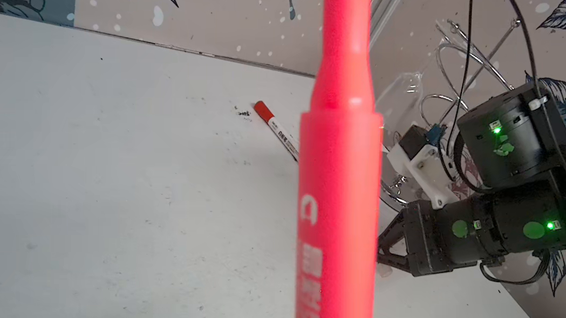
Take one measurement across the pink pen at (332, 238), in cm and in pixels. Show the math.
Actual size ~ 1.4 cm
Edge pixels: (298, 237), (376, 240)
Size in the image = sqrt((376 - 298)**2 + (240 - 237)**2) = 78 px
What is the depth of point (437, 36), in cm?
75.6
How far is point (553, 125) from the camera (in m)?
0.274
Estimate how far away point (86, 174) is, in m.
0.345
